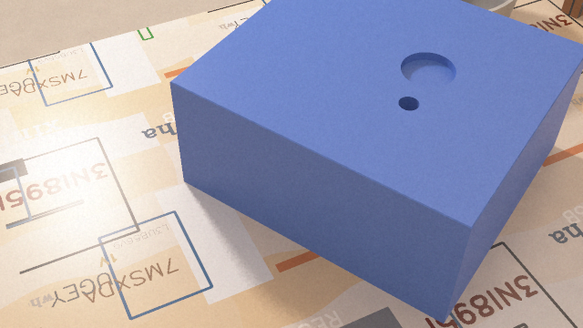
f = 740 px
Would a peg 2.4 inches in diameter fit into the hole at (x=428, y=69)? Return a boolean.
false

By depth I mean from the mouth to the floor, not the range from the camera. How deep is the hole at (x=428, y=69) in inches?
0.2

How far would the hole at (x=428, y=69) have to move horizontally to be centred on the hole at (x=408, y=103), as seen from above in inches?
1.2

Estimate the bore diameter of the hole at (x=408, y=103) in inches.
0.4

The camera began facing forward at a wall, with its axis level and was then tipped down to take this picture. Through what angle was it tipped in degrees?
46

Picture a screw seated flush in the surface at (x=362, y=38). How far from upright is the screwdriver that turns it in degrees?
0

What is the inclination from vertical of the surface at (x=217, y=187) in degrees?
0

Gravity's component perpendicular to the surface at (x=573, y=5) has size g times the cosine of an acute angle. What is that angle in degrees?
90

